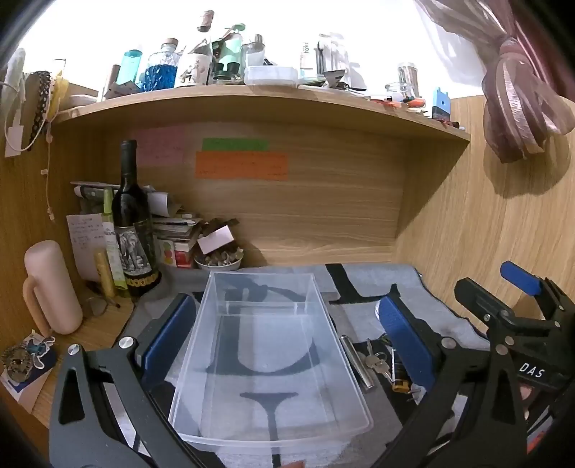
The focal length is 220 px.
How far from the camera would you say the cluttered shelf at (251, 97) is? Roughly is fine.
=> 24 cm.
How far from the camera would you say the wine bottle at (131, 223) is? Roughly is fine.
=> 28 cm.
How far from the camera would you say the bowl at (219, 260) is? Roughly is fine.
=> 42 cm.
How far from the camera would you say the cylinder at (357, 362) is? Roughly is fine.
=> 25 cm.
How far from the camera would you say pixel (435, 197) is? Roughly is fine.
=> 41 cm.
